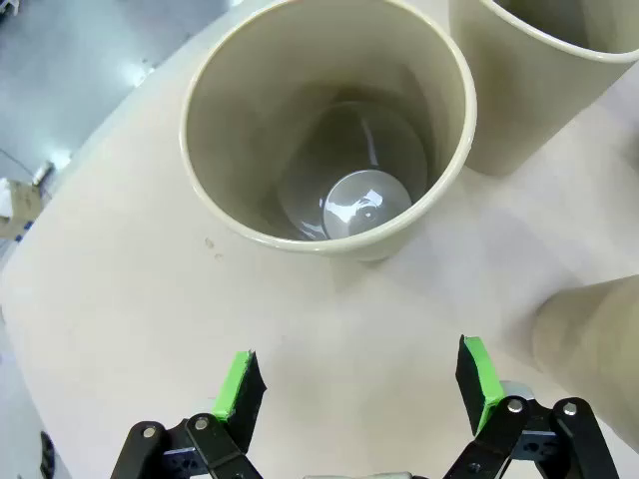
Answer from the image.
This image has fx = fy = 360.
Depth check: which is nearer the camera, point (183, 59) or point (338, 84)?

point (338, 84)

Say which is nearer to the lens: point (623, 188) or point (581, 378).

point (581, 378)

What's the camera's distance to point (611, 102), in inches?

around 8.5 inches

